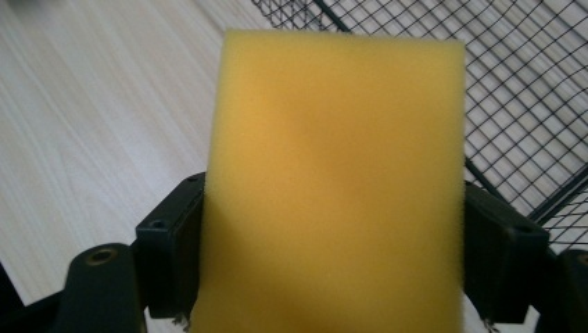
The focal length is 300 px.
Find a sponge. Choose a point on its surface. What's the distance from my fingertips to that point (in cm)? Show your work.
Where the fingertips would meet: pixel (317, 183), depth ≈ 11.2 cm
Sponge: pixel (333, 186), depth ≈ 7.4 cm
Ahead = object depth − fingertip depth = 7.4 − 11.2 = -3.8 cm
Right of the fingertips ≈ 0.1 cm
Down from the fingertips ≈ -0.2 cm
Total distance = √(ahead² + right² + down²) = √((-3.8)² + 0.1² + (-0.2)²) = 3.8 cm
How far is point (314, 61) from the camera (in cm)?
7.6
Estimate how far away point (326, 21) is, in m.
0.234
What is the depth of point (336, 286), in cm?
7.3
